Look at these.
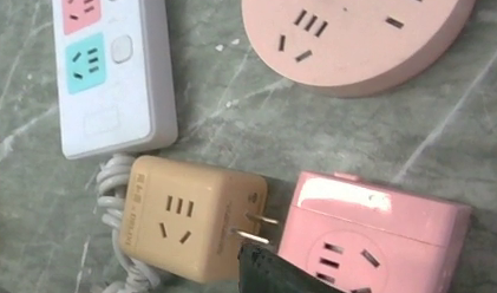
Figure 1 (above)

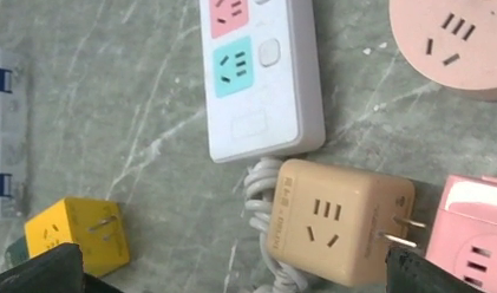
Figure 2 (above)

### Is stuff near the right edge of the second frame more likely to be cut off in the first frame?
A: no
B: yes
A

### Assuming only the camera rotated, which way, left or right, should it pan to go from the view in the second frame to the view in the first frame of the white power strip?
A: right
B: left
A

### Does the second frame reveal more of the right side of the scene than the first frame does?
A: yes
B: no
B

